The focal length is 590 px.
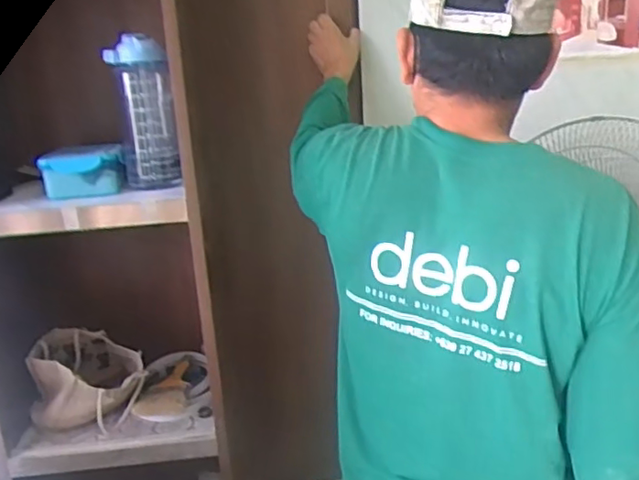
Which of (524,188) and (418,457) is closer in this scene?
(524,188)

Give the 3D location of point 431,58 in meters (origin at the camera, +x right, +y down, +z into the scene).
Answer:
(0.127, -0.206, 0.666)

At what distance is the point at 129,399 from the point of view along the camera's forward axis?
1187 millimetres

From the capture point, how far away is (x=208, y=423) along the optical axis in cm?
120.6

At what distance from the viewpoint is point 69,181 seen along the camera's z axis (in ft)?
3.542

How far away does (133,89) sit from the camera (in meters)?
1.082

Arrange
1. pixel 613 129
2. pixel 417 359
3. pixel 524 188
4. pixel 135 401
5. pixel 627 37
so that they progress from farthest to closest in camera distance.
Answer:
1. pixel 627 37
2. pixel 135 401
3. pixel 613 129
4. pixel 417 359
5. pixel 524 188

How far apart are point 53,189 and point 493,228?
80.7 cm

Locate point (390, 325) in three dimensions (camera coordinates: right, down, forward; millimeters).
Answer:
(87, 105, 722)

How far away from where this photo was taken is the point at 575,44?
4.436ft

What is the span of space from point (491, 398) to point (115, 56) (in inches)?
33.81

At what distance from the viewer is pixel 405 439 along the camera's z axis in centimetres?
78.9

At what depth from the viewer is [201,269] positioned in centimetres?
102.9

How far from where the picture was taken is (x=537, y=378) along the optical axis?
0.653m

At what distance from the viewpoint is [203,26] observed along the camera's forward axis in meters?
1.158

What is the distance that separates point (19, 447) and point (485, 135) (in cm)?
104.8

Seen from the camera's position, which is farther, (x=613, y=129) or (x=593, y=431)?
(x=613, y=129)

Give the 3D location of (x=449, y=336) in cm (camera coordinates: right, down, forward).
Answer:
(15.2, 11.2, 68.3)

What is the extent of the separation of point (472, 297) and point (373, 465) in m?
0.330

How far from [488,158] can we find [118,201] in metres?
0.704

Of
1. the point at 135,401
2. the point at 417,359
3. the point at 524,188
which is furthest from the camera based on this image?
the point at 135,401

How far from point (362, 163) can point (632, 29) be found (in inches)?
39.58
